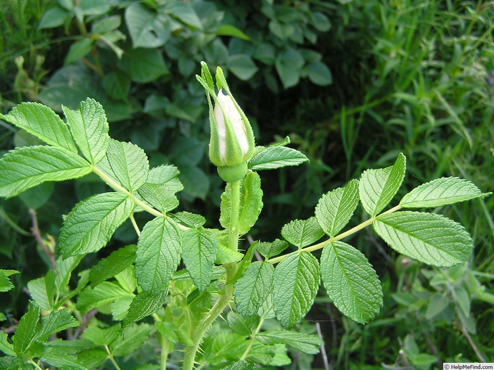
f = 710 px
Length of the green leaflet seen at (x=425, y=237) (longest side)? A rough figure will do. Spell it out.
Three centimetres

Does the white rose bud seen at (x=230, y=138) measure less than 3 centimetres from side to side? (yes/no)
Yes

What's the as-the-crow-flies distance from the white rose bud seen at (x=230, y=138) to the green stem seen at (x=337, y=237)? A rough figure will do. Spell it out.
Five centimetres

